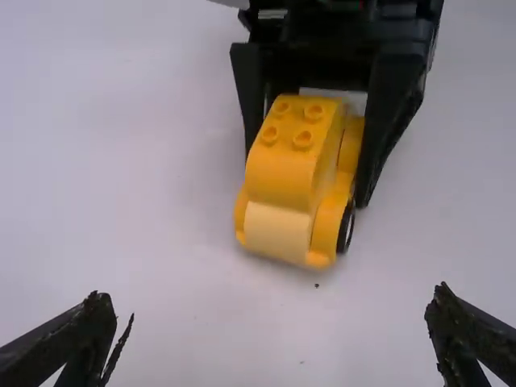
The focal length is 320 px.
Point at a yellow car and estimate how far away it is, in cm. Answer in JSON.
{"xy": [284, 177], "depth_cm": 13.6}
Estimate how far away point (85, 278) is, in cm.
17.8
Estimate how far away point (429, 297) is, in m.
0.16
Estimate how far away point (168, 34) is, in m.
0.30
